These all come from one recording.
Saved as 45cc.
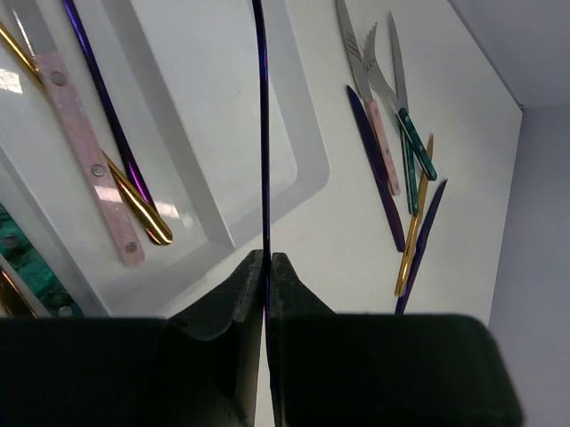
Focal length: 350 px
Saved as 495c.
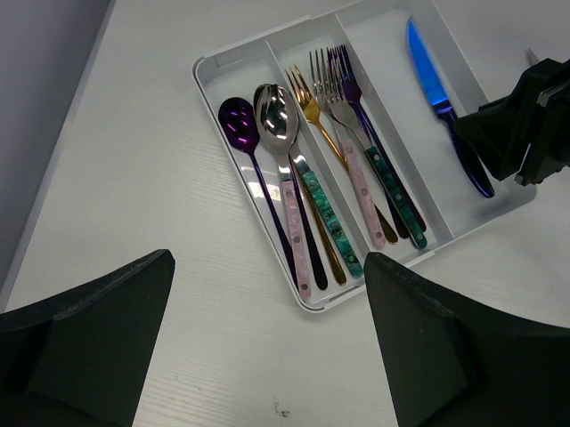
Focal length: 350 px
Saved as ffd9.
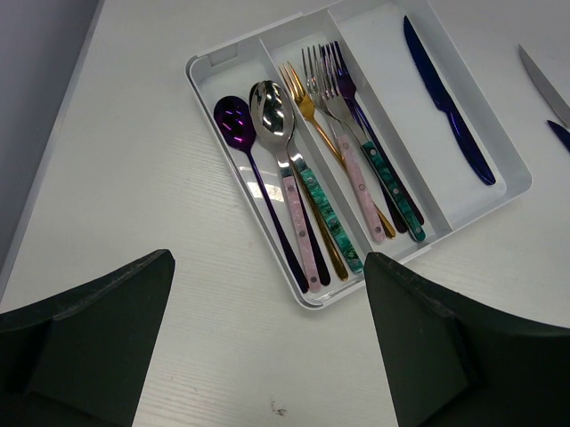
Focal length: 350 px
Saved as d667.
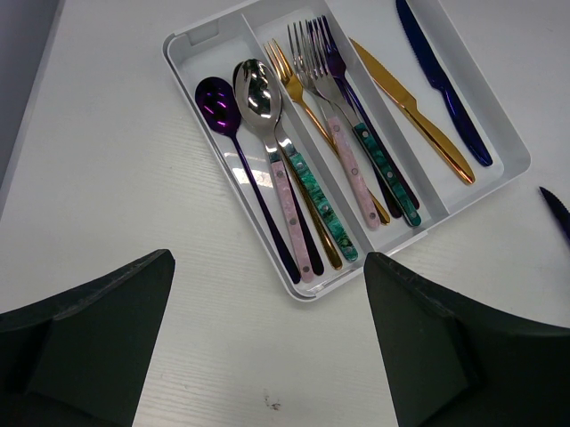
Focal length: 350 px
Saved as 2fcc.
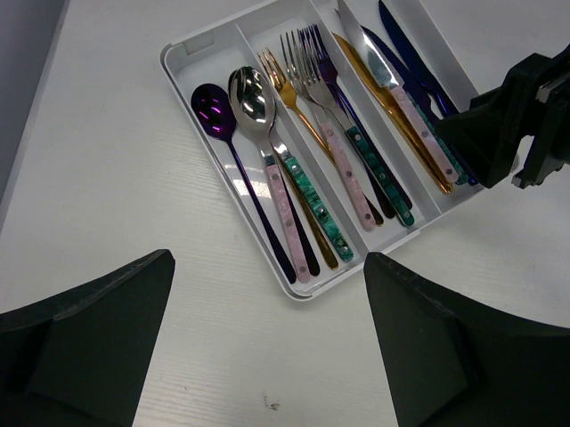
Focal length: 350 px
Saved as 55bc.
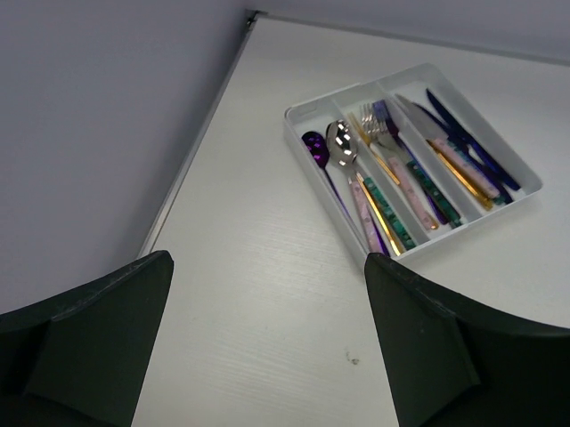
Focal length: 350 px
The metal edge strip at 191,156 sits 529 mm from the camera.
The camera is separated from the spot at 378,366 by 389 mm.
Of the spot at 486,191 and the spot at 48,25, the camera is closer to the spot at 48,25.
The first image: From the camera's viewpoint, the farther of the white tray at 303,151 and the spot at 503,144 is the spot at 503,144.
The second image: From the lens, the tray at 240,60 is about 361 mm away.
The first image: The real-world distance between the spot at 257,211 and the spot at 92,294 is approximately 126 mm.
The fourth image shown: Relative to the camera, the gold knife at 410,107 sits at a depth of 358 mm.
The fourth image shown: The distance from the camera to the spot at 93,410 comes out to 89 mm.
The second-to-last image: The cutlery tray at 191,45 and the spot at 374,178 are 221 mm apart.
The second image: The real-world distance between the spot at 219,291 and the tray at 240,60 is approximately 238 mm.
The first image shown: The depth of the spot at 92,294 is 192 mm.
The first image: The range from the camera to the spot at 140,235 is 211 mm.
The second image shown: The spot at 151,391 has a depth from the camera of 325 mm.
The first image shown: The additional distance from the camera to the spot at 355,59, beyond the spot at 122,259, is 129 mm.
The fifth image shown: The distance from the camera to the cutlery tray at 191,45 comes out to 335 mm.
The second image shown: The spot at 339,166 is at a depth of 366 mm.
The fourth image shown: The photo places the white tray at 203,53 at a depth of 346 mm.
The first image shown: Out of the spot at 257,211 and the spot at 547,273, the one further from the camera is the spot at 547,273.
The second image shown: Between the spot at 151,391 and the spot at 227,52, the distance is 336 mm.
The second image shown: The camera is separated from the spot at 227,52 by 343 mm.
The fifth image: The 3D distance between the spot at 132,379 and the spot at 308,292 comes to 225 mm.
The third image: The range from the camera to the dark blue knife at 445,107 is 381 mm.
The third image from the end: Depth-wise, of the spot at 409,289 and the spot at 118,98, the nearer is the spot at 409,289.
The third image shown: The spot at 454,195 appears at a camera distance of 369 mm.
